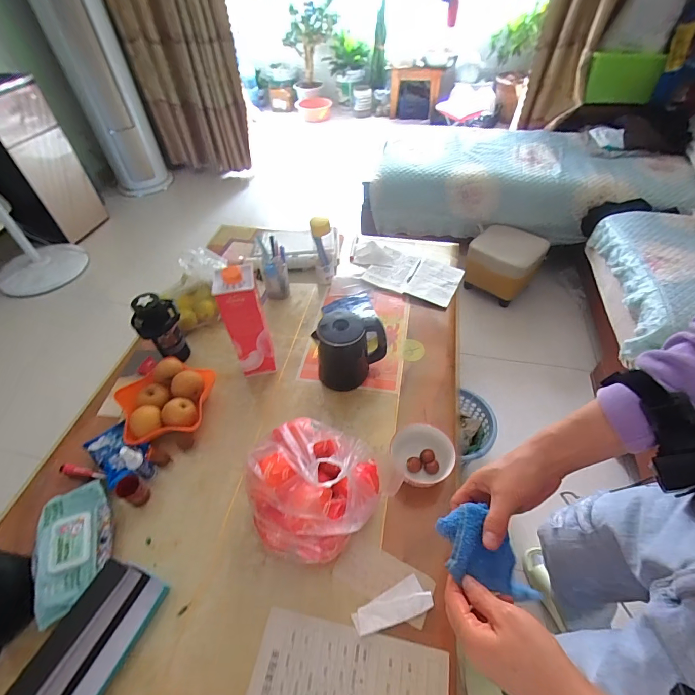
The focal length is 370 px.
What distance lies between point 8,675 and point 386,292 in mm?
1132

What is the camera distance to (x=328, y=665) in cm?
58.9

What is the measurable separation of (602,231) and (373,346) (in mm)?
1276

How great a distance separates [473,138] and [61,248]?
246.4 cm

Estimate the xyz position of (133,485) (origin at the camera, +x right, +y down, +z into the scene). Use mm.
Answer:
(-429, 277, 741)

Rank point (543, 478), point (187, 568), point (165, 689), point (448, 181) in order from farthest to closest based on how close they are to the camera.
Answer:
point (448, 181) > point (187, 568) > point (165, 689) > point (543, 478)

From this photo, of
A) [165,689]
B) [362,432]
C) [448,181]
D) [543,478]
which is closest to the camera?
[543,478]

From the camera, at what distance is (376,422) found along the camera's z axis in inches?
34.31

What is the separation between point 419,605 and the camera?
0.622m

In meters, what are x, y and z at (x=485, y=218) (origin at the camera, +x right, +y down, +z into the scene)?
(0.702, -0.659, 1.877)

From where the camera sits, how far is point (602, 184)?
5.770ft

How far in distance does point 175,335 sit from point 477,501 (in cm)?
83.7

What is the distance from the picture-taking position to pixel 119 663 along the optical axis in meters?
0.597

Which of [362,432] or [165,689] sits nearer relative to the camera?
[165,689]

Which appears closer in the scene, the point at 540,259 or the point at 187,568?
the point at 187,568

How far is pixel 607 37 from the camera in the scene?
184.8 centimetres

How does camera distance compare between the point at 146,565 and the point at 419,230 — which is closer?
the point at 146,565

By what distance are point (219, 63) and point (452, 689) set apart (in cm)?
298.8

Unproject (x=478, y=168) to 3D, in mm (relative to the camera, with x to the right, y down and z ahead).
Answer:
(666, -910, 1875)

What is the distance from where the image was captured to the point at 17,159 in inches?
81.99

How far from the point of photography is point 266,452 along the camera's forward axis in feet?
2.087

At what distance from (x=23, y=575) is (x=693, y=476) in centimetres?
96.5

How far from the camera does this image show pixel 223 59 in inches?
87.19
